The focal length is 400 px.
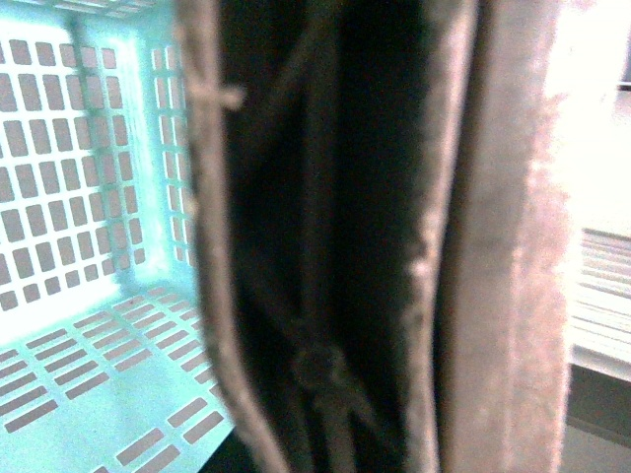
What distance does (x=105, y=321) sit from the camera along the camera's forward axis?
0.30 m

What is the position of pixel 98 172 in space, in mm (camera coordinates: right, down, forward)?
(-161, -51, 291)

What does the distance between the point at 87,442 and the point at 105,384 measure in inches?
1.54

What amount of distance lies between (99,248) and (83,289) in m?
0.03

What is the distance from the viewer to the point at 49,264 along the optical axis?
28.2 cm

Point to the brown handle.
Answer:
(493, 246)

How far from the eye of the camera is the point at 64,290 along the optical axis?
294 millimetres

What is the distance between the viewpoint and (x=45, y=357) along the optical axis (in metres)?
0.26

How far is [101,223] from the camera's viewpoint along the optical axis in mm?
303

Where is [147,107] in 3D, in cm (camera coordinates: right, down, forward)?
(-12.5, -10.0, 29.1)

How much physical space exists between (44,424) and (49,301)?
0.10 meters

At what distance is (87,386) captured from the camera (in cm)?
24.2

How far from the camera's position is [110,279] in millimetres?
319

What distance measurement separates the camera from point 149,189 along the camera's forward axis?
31.5 cm

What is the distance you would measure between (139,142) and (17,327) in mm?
158
